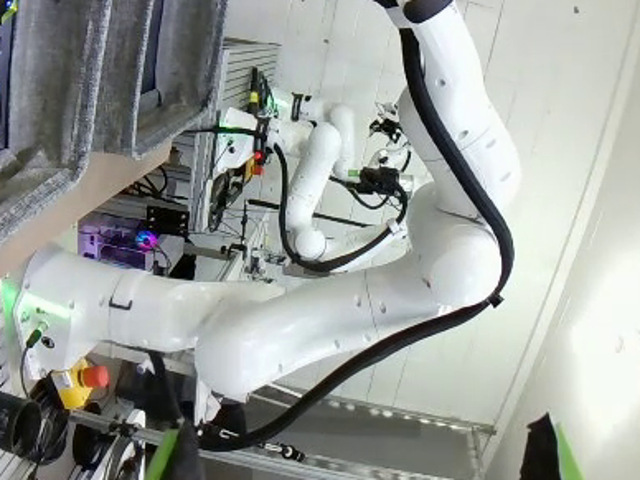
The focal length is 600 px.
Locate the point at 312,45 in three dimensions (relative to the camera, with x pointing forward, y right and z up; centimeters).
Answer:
(342.8, -4.6, 115.6)

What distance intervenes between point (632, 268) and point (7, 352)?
288.9cm

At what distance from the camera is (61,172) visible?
49.3cm

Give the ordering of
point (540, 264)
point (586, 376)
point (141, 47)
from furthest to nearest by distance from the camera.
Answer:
point (540, 264)
point (586, 376)
point (141, 47)

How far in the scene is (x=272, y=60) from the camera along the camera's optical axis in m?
2.68

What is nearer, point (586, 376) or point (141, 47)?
point (141, 47)

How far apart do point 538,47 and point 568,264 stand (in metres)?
1.42

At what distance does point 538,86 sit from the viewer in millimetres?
3310

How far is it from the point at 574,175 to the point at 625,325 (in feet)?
3.64

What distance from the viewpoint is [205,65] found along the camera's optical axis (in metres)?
0.83

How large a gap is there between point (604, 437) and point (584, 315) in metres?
0.85

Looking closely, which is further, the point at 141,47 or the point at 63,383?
the point at 63,383

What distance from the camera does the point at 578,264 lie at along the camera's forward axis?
3.55m

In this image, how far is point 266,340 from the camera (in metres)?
0.77

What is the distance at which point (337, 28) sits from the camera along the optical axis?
3376 millimetres

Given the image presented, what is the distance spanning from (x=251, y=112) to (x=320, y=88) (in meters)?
1.42

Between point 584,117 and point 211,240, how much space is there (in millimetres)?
2385

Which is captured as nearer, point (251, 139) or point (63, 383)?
point (63, 383)

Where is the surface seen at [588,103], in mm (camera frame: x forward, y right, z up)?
(3297, 1602, 844)

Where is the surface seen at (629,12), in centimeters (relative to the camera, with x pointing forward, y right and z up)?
(305.1, 181.6, 138.0)

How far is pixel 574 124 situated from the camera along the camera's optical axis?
3.36 m

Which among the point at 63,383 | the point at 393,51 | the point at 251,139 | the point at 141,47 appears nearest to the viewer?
the point at 141,47

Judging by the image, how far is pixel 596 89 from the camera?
10.686ft
